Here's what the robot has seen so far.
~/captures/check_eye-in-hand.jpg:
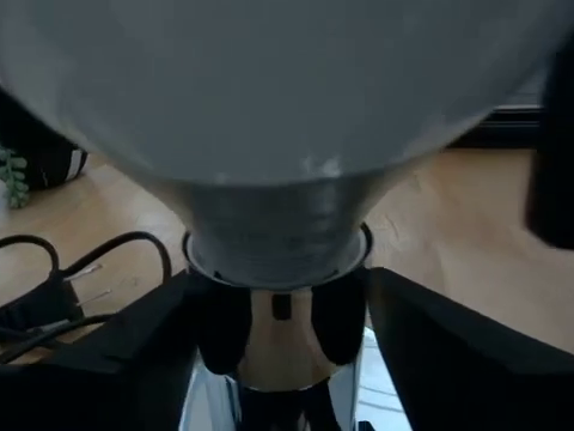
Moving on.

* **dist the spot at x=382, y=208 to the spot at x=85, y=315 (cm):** 20
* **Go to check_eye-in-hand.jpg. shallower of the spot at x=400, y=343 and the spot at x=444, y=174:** spot at x=400, y=343
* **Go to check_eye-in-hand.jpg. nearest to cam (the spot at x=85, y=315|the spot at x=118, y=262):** spot at x=85, y=315
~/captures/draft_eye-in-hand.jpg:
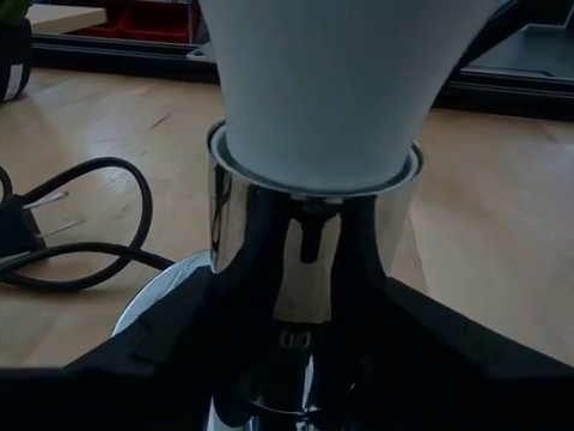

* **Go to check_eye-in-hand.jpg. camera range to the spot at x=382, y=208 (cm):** 28
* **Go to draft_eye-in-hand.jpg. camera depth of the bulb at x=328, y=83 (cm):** 6
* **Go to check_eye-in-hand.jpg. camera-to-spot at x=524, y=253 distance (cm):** 22
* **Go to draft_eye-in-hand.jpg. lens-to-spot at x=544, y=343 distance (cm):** 15
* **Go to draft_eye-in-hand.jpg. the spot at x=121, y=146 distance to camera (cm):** 25
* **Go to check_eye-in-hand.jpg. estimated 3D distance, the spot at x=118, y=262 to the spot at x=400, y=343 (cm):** 20
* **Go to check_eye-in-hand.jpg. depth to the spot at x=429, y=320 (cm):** 7
